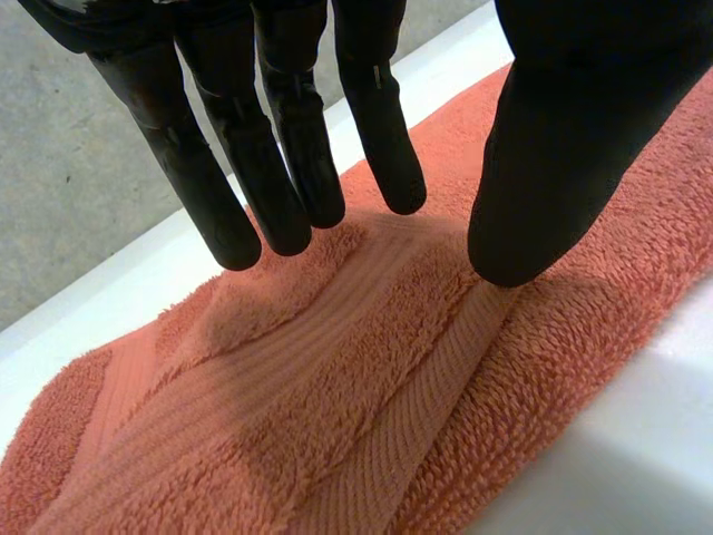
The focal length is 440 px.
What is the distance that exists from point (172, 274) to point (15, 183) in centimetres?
28.0

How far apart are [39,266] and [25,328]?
0.307 ft

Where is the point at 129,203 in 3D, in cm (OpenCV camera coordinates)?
(-28.9, -8.6, 55.1)

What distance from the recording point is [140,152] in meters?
0.547

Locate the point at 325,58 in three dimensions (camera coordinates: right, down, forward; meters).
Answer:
(-0.047, -0.314, 0.641)

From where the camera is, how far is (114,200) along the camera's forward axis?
1.779ft

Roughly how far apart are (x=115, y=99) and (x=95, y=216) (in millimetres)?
144

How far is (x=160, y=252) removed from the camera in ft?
1.446

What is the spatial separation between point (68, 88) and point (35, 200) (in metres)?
0.134

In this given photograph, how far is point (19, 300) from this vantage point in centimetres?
51.2

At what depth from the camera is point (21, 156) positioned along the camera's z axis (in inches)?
19.21

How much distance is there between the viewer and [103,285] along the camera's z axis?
0.447 metres

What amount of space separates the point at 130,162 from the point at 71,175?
0.067 meters

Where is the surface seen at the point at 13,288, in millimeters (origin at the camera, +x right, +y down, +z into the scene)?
(-403, 20, 508)

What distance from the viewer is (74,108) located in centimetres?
50.3

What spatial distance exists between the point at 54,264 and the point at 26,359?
19.8cm

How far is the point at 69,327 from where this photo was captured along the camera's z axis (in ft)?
1.266

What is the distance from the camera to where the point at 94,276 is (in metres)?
0.496
